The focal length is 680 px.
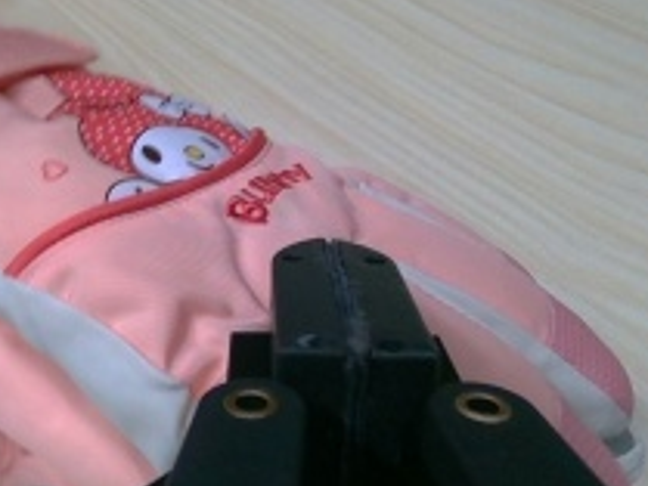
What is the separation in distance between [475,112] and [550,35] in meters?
0.052

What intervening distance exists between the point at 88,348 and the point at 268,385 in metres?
0.032

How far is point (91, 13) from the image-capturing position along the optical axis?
0.290 m

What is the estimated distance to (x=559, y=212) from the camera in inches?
8.74

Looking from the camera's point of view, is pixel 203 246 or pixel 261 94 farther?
pixel 261 94

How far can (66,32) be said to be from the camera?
28.4 centimetres

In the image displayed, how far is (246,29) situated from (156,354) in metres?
0.218

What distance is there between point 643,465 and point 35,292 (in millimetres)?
153

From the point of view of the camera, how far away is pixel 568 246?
8.45 inches

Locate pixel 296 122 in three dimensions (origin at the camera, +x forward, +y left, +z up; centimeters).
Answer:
(24.8, 1.1, 4.4)

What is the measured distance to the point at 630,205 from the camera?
0.223m

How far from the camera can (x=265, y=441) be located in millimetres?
63

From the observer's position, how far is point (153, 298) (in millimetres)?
90

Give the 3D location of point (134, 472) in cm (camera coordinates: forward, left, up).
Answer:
(9.3, 2.7, -3.2)

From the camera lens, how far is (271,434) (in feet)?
0.209

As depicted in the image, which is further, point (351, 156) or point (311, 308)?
point (351, 156)

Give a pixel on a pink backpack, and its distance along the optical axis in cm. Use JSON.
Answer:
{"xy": [116, 246], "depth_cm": 9.1}

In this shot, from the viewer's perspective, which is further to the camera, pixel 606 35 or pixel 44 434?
pixel 606 35
